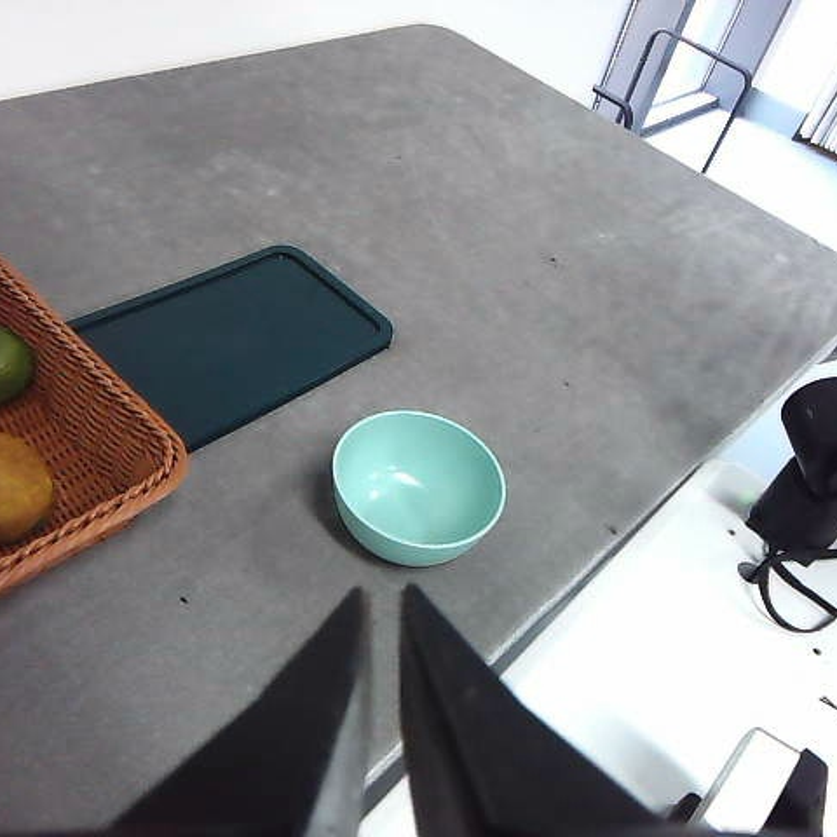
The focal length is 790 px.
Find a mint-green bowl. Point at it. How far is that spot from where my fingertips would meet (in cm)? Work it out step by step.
Where the fingertips would meet: at (392, 609), depth: about 12.3 cm
Mint-green bowl: at (417, 480), depth: about 59.2 cm
Ahead = object depth - fingertip depth = 59.2 - 12.3 = 46.9 cm
Right of the fingertips: about 2.2 cm
Down from the fingertips: about 1.6 cm
Total distance = sqrt(ahead^2 + right^2 + down^2) = sqrt(46.9^2 + 2.2^2 + 1.6^2) = 47.0 cm
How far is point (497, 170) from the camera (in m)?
0.98
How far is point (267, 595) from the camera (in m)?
0.52
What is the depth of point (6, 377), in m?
0.54
